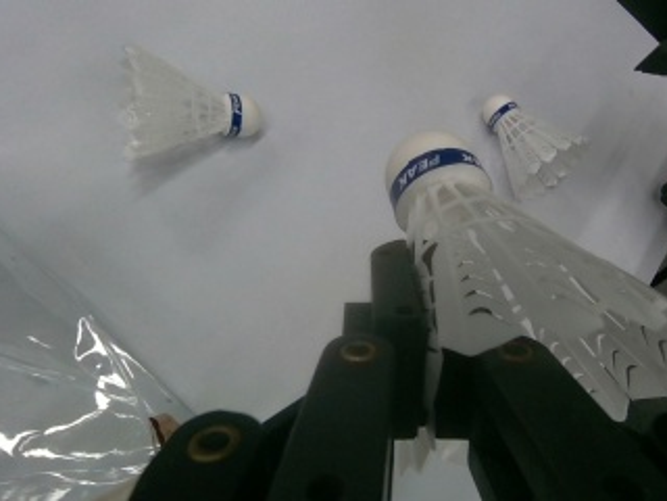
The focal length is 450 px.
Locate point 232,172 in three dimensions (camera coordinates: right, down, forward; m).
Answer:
(-0.064, -0.050, 0.293)

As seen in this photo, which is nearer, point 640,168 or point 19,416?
point 19,416

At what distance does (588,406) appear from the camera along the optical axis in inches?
2.30

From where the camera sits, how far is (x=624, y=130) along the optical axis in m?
0.384

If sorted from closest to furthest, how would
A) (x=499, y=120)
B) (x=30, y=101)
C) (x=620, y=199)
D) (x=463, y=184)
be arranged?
(x=463, y=184), (x=30, y=101), (x=499, y=120), (x=620, y=199)

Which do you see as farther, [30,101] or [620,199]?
[620,199]

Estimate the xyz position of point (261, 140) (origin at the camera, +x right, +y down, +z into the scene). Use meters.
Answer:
(-0.047, -0.072, 0.304)

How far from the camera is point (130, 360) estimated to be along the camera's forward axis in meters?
0.251

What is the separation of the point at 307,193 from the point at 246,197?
1.54 inches

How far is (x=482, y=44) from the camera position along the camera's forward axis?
0.372m

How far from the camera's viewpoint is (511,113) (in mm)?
328

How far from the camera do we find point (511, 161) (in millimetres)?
321

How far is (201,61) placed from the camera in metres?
0.308

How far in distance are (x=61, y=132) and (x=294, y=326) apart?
178 mm

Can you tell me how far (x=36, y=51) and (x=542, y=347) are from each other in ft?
1.079

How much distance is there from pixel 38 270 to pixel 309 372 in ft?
0.517

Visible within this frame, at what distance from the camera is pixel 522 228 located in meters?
0.099
